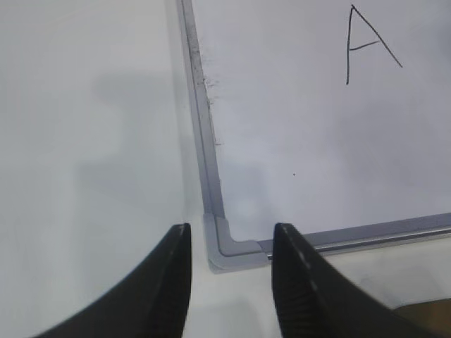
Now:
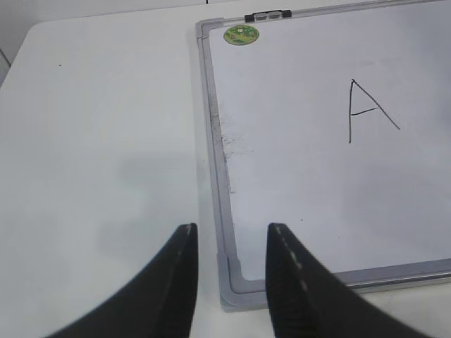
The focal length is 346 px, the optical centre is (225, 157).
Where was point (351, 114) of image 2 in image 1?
[349, 49]
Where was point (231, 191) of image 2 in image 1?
[216, 143]
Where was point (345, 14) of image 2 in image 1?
out of view
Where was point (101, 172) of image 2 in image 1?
[66, 122]
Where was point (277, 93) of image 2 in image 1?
[266, 23]
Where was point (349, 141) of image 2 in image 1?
[347, 82]
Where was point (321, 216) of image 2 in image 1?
[315, 169]
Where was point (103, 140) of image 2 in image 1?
[65, 83]
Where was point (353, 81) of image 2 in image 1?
[353, 7]
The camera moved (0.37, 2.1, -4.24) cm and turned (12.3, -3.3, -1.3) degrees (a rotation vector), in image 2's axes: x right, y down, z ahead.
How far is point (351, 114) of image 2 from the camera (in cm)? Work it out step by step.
Match in image 1: (349, 49)
Lens distortion: small
With the camera's turn undone = (349, 49) rotated by (-12.3, 3.3, 1.3) degrees = (368, 128)
Shift in x = 368 - 351 = 17 px
Pixels from centre = 368 - 225 = 143 px
Depth = (focal length * move right - pixels from centre * move ahead) / shift = (346 * 0.37 - 143 * (-4.24)) / 17 = (128.02 - (-606.32)) / 17 = 734.34 / 17 = 43.2 cm
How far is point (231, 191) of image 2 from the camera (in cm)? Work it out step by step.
Match in image 1: (216, 143)
Lens distortion: small
With the camera's turn undone = (216, 143) rotated by (-12.3, 3.3, 1.3) degrees = (235, 218)
Shift in y = 218 - 191 = 27 px
Pixels from centre = 218 - 157 = 61 px
Depth = (focal length * move down - pixels from centre * move ahead) / shift = (346 * 2.1 - 61 * (-4.24)) / 27 = (726.6 - (-258.64)) / 27 = 985.24 / 27 = 36.5 cm
